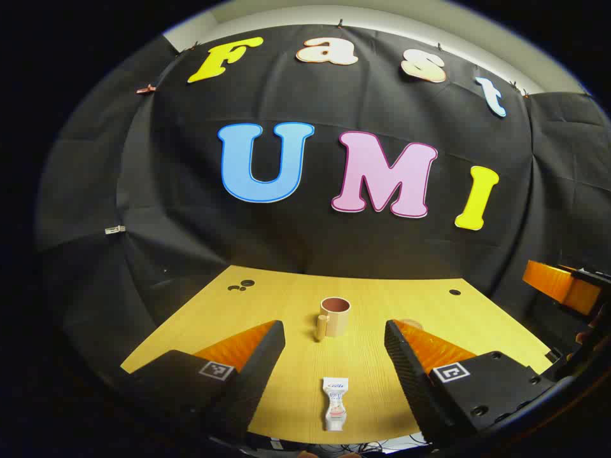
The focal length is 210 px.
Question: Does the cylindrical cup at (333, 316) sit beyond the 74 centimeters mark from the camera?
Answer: No.

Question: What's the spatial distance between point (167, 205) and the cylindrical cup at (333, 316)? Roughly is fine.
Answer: 78 centimeters.

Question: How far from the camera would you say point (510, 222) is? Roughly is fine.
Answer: 56 centimeters.

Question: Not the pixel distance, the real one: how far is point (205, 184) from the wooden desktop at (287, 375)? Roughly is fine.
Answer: 72 centimeters.

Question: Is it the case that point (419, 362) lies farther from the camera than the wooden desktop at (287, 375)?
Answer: No.

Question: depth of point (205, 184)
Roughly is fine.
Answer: 69 centimeters.

